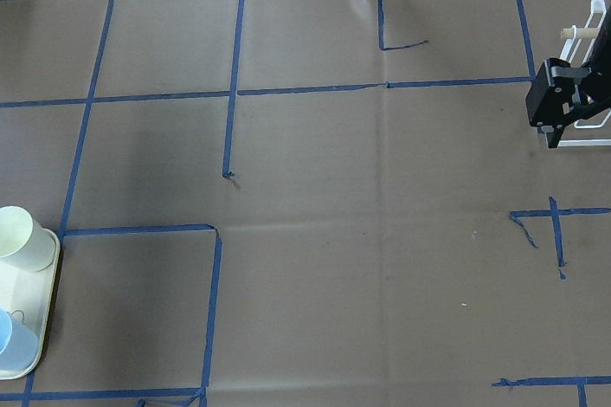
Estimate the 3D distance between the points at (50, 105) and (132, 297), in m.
0.39
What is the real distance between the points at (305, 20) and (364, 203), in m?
0.37
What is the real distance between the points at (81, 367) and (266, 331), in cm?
25.3
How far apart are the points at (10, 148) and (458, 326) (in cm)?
76.8
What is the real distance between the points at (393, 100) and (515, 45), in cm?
22.5
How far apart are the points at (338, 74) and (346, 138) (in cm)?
12.5
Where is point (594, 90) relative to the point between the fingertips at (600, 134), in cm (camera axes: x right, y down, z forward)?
-3.7, -2.1, -8.6
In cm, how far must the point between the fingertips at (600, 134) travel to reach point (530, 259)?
31.4
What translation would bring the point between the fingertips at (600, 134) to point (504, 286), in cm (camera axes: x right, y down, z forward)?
-2.8, 16.6, 27.2
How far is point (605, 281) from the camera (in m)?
0.83
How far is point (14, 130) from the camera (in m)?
0.99
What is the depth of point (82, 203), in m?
0.93
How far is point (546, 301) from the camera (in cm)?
82.2
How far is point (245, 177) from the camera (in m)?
0.93
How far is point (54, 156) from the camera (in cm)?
96.7
